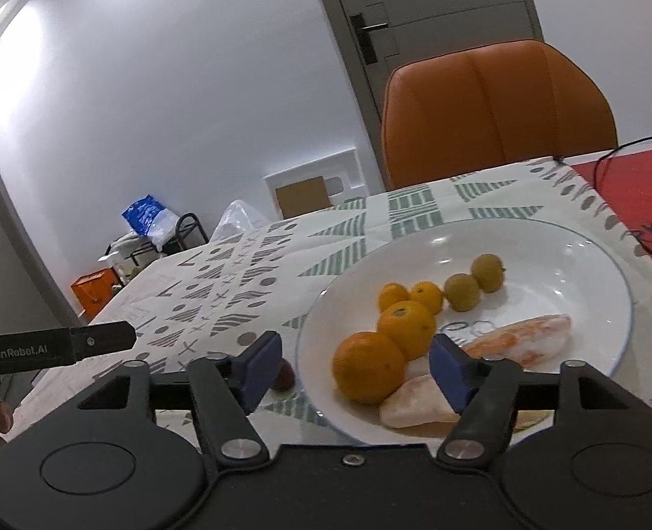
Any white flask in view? No.
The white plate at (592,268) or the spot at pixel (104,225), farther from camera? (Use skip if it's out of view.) spot at pixel (104,225)
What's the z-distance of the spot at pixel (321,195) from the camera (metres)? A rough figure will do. 1.8
